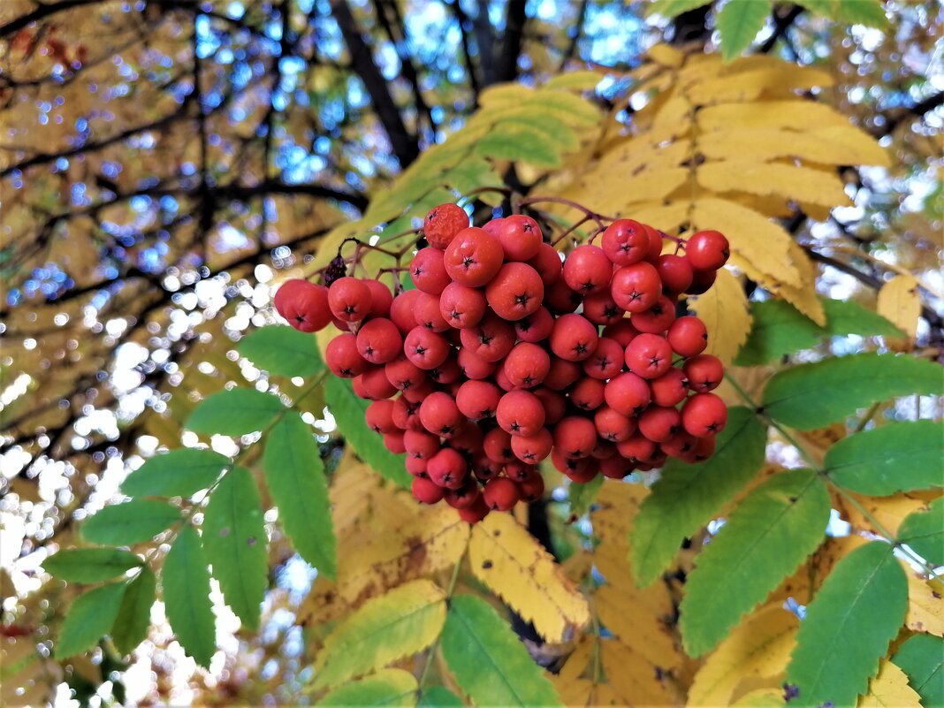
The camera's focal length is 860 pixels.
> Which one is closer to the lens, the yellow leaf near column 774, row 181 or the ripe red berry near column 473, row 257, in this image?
The ripe red berry.
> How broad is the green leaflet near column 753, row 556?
16 mm.
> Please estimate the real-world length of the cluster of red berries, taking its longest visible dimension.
84 mm.
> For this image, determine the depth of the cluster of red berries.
156 mm.
